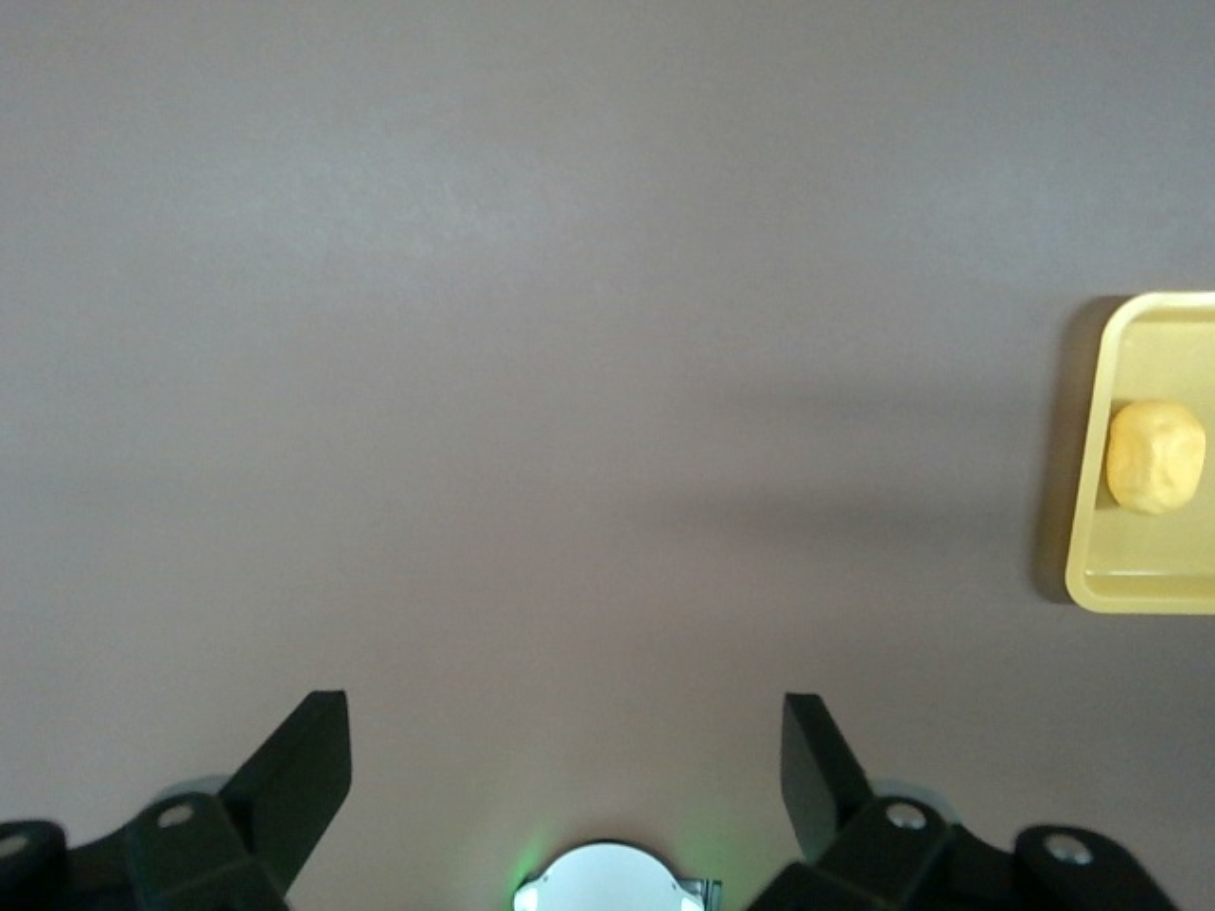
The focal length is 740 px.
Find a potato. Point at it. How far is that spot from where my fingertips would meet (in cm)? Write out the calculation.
Where the fingertips would meet: pixel (567, 741), depth ≈ 16.4 cm
Potato: pixel (1157, 458), depth ≈ 56.8 cm
Ahead = object depth - fingertip depth = 56.8 - 16.4 = 40.4 cm
Right of the fingertips ≈ 43.4 cm
Down from the fingertips ≈ -6.6 cm
Total distance = √(ahead² + right² + down²) = √(40.4² + 43.4² + (-6.6)²) = 59.7 cm
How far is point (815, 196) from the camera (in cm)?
57.0
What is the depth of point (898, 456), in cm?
61.6
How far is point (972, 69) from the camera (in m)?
0.543
